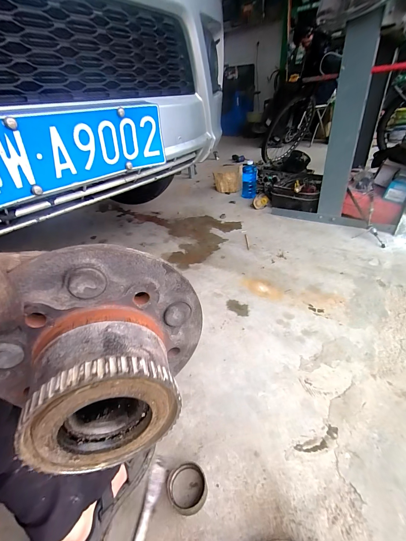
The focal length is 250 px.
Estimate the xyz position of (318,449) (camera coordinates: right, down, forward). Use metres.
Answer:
(0.255, 0.395, 0.551)

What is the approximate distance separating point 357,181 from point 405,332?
91.2 centimetres

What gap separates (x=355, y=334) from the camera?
0.79 metres

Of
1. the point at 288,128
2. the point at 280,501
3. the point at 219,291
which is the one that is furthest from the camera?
the point at 288,128

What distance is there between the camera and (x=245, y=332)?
0.83 meters

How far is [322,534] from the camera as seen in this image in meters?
0.45

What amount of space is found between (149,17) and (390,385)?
1.09m

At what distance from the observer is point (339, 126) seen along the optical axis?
122.4cm

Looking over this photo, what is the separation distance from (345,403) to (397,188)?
3.707 ft

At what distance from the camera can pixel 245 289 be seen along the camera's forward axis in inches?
39.87

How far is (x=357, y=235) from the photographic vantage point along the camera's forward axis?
124.4 cm

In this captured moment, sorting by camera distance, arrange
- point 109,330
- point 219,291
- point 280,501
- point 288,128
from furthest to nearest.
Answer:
1. point 288,128
2. point 219,291
3. point 280,501
4. point 109,330

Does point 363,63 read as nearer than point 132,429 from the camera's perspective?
No

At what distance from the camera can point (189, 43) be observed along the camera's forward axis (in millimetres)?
717

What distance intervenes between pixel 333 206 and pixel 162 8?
115.6 cm

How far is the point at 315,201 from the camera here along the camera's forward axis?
4.670ft

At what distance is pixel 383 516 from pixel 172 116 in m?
1.04

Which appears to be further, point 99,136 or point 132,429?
point 99,136

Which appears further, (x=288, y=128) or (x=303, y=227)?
(x=288, y=128)

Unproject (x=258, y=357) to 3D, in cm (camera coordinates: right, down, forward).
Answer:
(16.7, 26.3, 75.2)

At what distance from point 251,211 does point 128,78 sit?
114.3 cm

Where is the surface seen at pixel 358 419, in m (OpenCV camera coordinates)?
(0.370, 0.354, 0.594)

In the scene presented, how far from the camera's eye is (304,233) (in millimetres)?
1327
